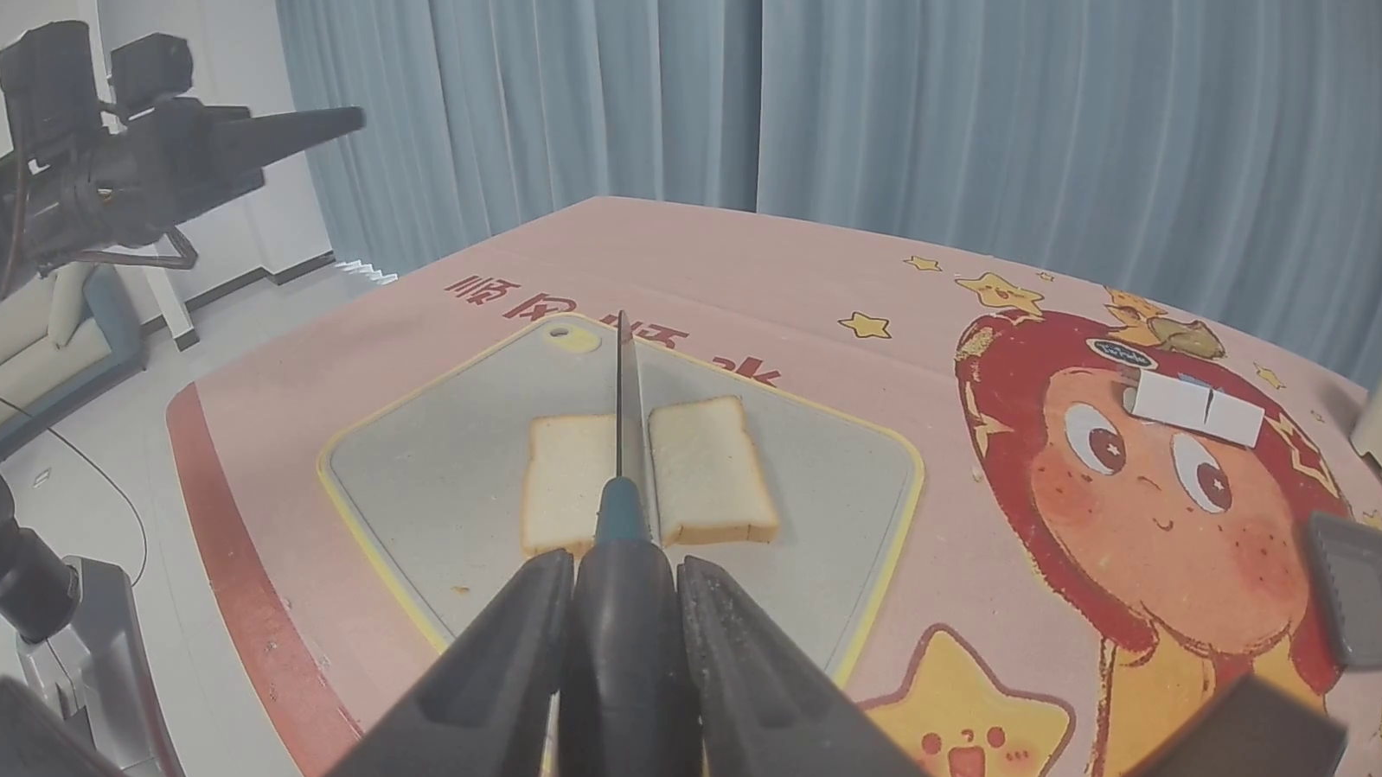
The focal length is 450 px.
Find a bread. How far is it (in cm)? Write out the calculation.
Pixel: (707, 471)
Opposite edges: (655, 482), (760, 466)
Size in the image = √((760 - 655)² + (482 - 466)²) = 106 px
Real size ≈ 4.5 cm
Depth = focal length × real size / size in the image = 450 × 4.5 / 106 = 19.1 cm
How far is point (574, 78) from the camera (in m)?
1.203
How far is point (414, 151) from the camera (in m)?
1.757
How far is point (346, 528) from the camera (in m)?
0.173
